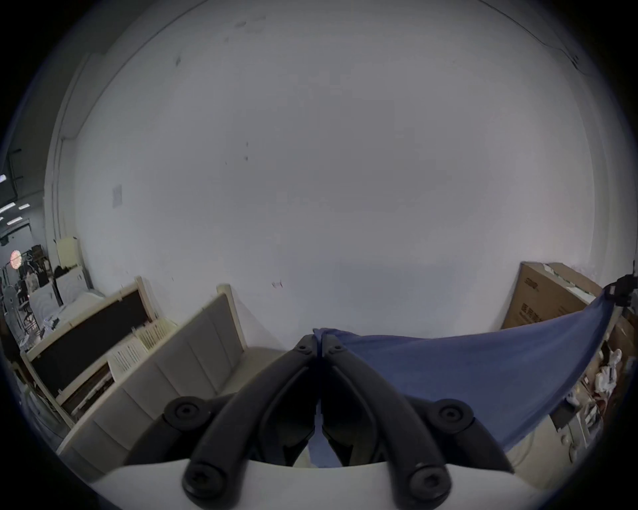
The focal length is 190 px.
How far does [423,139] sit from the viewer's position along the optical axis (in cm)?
54.7

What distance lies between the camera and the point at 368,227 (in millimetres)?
683

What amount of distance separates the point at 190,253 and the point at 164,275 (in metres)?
0.339

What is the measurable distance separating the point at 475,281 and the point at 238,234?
1.088 m

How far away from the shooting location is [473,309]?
2.325 ft

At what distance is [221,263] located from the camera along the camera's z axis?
818 millimetres

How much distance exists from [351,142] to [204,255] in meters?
0.823

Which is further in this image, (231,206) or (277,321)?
(277,321)

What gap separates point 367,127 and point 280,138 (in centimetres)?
32.9

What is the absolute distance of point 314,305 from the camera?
813 mm

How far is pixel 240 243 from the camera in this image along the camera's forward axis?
0.774 metres

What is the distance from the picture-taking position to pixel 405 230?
2.174 feet

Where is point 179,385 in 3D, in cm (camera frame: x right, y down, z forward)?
(-48.3, 44.8, 42.7)

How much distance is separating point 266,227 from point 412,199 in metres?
0.577

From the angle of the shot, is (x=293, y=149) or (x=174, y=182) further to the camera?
(x=174, y=182)

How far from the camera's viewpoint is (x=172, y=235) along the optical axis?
824mm

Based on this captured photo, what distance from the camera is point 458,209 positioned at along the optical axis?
602 mm

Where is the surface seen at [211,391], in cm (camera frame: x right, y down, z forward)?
(-45.4, 57.3, 57.4)

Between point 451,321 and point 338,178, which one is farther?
point 451,321

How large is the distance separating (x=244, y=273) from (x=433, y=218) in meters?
0.831

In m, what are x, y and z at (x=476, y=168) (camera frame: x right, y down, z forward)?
(0.635, -0.352, 0.535)
